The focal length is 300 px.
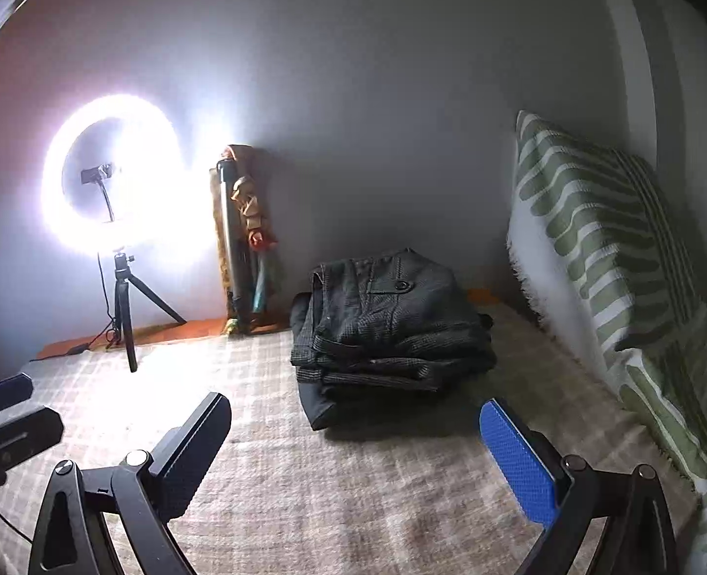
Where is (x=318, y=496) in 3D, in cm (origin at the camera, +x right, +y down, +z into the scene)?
(-3.6, 20.9, 25.1)

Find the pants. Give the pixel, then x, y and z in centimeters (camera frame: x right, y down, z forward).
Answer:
[389, 331], at (4.2, 5.0, 34.4)

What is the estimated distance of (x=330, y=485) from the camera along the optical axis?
26.2 cm

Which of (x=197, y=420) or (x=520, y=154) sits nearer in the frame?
(x=197, y=420)

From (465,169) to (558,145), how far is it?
0.212 m

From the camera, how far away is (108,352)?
0.448m

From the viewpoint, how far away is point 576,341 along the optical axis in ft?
1.404

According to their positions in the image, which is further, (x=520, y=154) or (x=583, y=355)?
(x=520, y=154)

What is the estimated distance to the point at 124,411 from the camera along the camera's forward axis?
0.328m

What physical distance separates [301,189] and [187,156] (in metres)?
0.224

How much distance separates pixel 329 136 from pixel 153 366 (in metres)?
0.507

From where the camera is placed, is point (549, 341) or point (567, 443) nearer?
point (567, 443)

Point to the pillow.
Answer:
(609,256)

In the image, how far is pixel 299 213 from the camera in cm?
54.5

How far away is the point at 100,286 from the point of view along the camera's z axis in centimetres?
49.9

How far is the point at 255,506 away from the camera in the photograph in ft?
0.773

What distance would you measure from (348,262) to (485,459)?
1.156ft

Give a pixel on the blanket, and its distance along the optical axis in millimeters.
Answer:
(350,496), 250 millimeters

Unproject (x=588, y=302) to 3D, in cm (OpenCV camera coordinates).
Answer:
(40.8, 1.9, 40.9)

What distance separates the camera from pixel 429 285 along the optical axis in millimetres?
416
